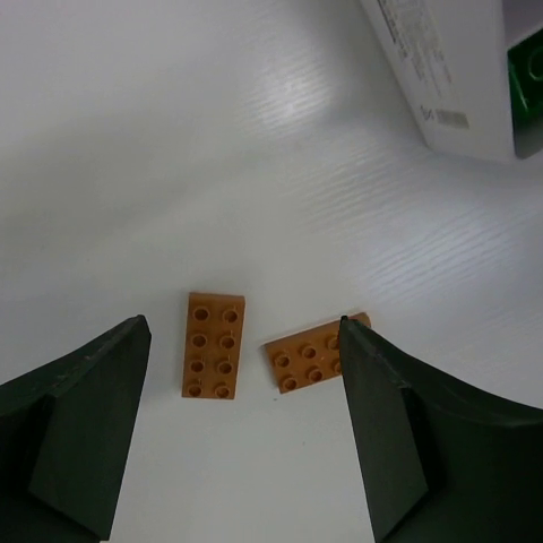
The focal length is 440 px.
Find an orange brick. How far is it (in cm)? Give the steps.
Position in the image: (214, 334)
Opposite edges: (186, 344), (239, 349)
Apparent span = √((239 − 186)² + (349 − 344)²) = 53 px
Real span ≈ 3.0 cm
Distance = focal length × real span ÷ apparent span = 440 × 3.0 ÷ 53 = 24.9 cm
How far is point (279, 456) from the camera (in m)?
0.290
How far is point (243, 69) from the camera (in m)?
0.219
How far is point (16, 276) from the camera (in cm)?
23.8
